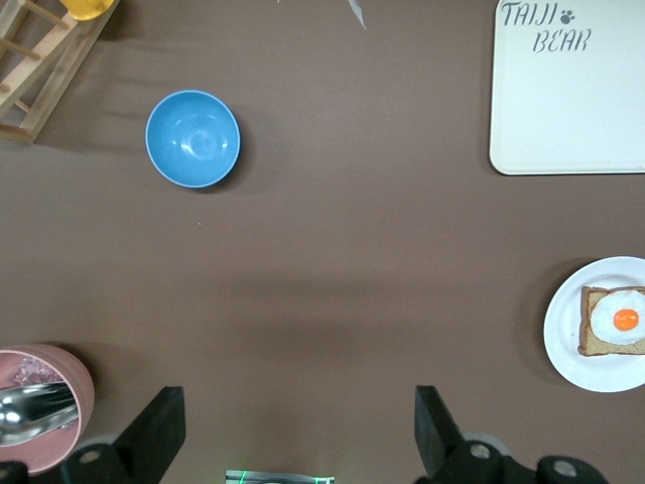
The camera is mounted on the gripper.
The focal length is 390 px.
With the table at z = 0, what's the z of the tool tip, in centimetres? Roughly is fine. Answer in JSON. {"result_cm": 46}
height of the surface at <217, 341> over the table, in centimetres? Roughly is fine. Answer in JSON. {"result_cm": 0}
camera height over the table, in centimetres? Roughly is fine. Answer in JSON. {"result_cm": 62}
